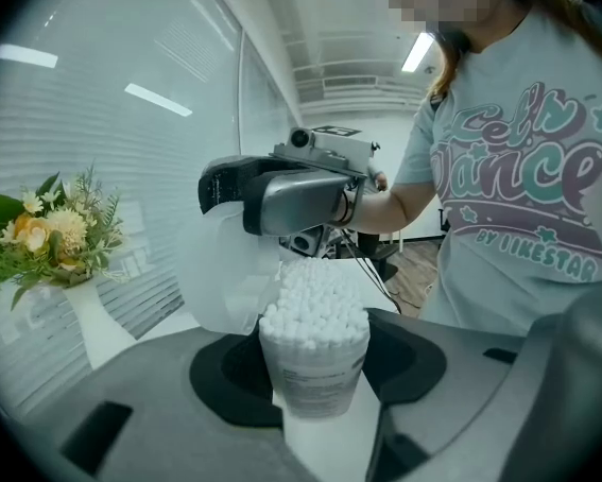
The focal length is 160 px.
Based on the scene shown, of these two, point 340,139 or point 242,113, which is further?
point 242,113

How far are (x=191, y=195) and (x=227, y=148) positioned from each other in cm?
34.0

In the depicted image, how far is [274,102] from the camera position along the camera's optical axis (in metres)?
1.255

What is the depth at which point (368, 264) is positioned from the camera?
2.033ft

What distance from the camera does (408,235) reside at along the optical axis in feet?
9.605

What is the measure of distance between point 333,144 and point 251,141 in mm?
961

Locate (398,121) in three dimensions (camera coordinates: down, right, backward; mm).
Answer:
(-2321, 1883, -2326)

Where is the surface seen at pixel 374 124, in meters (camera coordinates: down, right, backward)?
(-2.211, 1.374, -2.433)

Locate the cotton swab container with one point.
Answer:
[315, 366]

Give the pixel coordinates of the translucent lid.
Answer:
[224,277]

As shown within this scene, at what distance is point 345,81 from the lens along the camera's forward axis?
179.1 centimetres

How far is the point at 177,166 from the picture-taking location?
1.389 feet

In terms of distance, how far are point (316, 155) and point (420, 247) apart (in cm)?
337.9

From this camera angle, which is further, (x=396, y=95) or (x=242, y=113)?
(x=396, y=95)

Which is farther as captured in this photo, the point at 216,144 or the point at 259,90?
the point at 259,90

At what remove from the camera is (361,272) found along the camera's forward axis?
0.554 m

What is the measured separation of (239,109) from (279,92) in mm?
1137

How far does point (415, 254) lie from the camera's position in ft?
7.936

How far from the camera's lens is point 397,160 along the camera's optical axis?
99.26 inches
